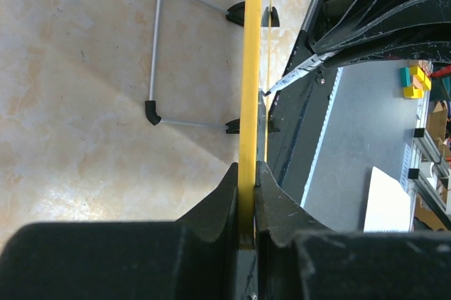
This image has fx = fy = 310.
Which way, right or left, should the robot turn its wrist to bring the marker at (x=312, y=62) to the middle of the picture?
right

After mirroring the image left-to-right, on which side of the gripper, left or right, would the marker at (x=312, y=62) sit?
left

